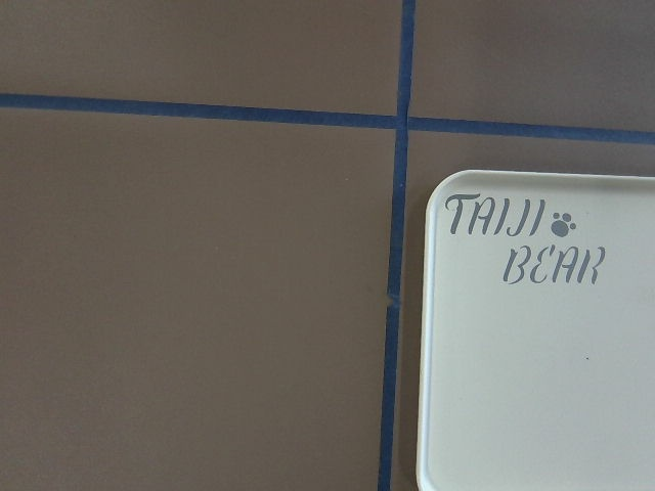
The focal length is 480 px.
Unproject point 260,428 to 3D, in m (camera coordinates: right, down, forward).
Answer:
(-0.052, 0.138, 0.366)

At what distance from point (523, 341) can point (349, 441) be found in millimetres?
156

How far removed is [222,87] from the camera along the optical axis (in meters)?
0.353

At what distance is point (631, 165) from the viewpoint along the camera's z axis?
1.223 feet

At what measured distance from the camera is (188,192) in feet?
1.165

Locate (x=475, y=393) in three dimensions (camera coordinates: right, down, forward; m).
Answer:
(0.114, 0.113, 0.369)

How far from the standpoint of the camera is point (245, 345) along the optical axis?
0.363 meters

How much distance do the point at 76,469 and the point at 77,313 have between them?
0.391 feet

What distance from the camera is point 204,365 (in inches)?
14.24

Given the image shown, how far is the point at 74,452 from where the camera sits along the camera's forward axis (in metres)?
0.359

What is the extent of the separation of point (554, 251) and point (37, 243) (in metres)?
0.391

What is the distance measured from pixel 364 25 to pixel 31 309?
0.327 metres

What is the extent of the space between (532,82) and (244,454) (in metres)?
0.362

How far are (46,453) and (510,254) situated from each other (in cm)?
38.4

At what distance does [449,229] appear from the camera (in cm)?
36.4

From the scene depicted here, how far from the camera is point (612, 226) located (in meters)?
0.372

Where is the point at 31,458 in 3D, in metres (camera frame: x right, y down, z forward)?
(-0.224, 0.159, 0.357)

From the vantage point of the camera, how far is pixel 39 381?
13.98 inches
